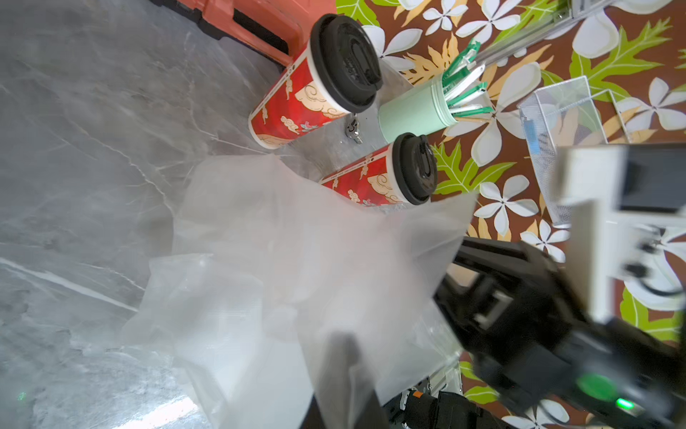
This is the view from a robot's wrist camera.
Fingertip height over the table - 240 millimeters
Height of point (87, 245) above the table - 0 millimeters
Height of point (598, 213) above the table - 322 millimeters
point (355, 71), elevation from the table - 183 millimeters
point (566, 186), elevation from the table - 311 millimeters
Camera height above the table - 313 millimeters
